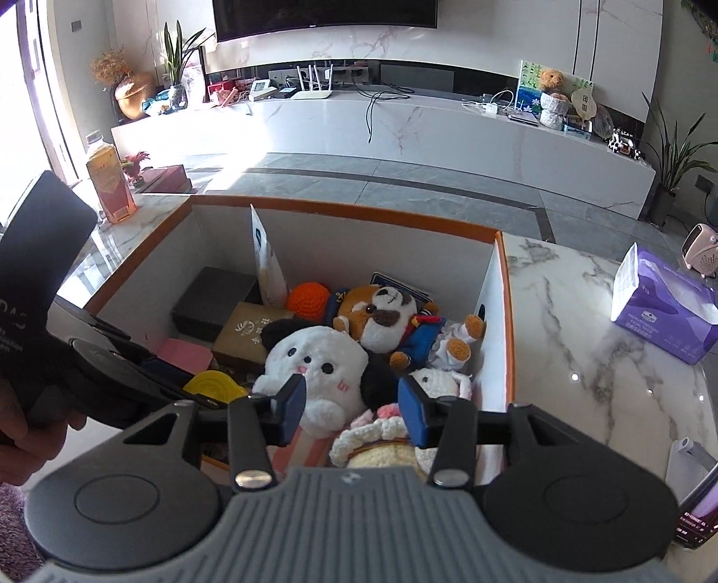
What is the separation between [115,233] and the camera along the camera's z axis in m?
0.485

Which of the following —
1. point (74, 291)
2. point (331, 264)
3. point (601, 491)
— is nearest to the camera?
point (601, 491)

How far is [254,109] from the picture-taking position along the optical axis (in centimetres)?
152.7

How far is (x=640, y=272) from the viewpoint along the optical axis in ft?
0.926

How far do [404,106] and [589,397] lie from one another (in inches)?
57.94

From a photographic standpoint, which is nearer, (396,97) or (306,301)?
(306,301)

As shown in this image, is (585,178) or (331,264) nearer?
(331,264)

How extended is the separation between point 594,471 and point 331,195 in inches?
54.33

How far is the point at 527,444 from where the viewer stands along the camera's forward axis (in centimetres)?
6.6

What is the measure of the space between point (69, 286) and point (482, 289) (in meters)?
0.581

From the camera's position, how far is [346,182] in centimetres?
142.0

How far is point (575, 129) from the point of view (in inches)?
47.35

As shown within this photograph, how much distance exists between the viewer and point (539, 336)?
31.6cm

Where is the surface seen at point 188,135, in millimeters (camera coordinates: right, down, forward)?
(-1036, -1038, 1722)

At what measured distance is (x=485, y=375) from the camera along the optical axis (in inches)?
8.57

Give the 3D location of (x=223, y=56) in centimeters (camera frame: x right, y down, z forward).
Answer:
(-79.4, -149.1, 151.9)

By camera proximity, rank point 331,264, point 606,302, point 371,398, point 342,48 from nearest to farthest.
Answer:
point 371,398, point 331,264, point 606,302, point 342,48

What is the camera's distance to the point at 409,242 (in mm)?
276

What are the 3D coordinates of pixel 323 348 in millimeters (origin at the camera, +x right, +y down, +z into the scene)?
(-20, 30, 215)

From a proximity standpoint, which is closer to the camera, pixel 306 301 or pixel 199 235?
pixel 306 301

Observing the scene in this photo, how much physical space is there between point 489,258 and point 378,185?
1.217 meters

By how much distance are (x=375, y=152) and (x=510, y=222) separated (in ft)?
2.482

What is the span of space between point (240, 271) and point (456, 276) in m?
0.228
